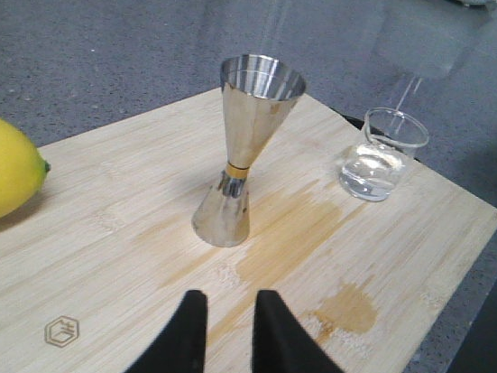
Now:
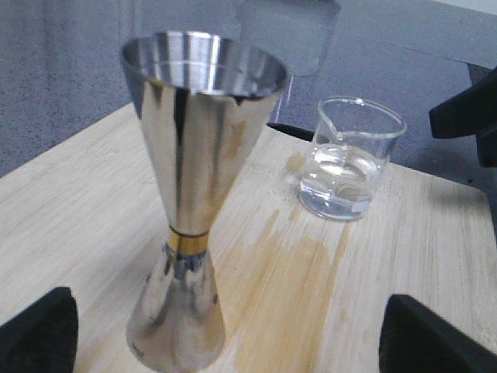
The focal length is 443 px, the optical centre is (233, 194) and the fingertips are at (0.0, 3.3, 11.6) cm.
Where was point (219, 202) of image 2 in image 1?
[255, 152]
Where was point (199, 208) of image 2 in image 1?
[243, 152]
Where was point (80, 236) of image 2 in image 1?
[184, 158]
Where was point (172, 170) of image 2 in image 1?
[233, 129]
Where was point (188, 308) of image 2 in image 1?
[227, 209]
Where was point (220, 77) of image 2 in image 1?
[273, 82]
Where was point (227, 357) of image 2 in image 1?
[244, 247]
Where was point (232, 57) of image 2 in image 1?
[281, 73]
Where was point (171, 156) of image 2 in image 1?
[234, 122]
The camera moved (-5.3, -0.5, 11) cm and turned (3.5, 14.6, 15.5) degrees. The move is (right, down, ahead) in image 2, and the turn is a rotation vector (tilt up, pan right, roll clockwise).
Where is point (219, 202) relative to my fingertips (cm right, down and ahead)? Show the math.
In image 1: (255, 152)
Lens distortion: small
Without the rotation = (255, 152) rotated by (-3.5, -14.6, -15.5) degrees = (134, 189)
Shift in x = 134 - 219 = -85 px
Pixels from centre = 134 - 233 = -99 px
Depth = (focal length * move right - pixels from centre * move ahead) / shift = (443 * (-5.3) - (-99) * 11) / (-85) = (-2347.9 - (-1089)) / (-85) = -1258.9 / (-85) = 14.8 cm
Right of the camera = (x - centre x) * depth / focal length = (219 - 233) * 14.8 / 443 = -0.5 cm
Down from the camera = (y - centre y) * depth / focal length = (202 - 194) * 14.8 / 443 = 0.3 cm
Offset = (right, down, depth) - fingertips = (-0.5, 0.3, 14.8) - (0.0, 3.3, 11.6) = (-0.5, -3.0, 3.2) cm
Between the fingers? no
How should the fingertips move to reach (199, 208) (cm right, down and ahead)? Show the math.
In image 1: (243, 152)
Lens distortion: small
Without the rotation = (243, 152) rotated by (-3.5, -14.6, -15.5) degrees = (121, 193)
Shift in x = 121 - 199 = -78 px
Pixels from centre = 121 - 233 = -112 px
Depth = (focal length * move right - pixels from centre * move ahead) / shift = (443 * (-5.3) - (-112) * 11) / (-78) = (-2347.9 - (-1232)) / (-78) = -1115.9 / (-78) = 14.3 cm
Right of the camera = (x - centre x) * depth / focal length = (199 - 233) * 14.3 / 443 = -1.1 cm
Down from the camera = (y - centre y) * depth / focal length = (208 - 194) * 14.3 / 443 = 0.5 cm
Offset = (right, down, depth) - fingertips = (-1.1, 0.5, 14.3) - (0.0, 3.3, 11.6) = (-1.1, -2.8, 2.7) cm
Between the fingers? no
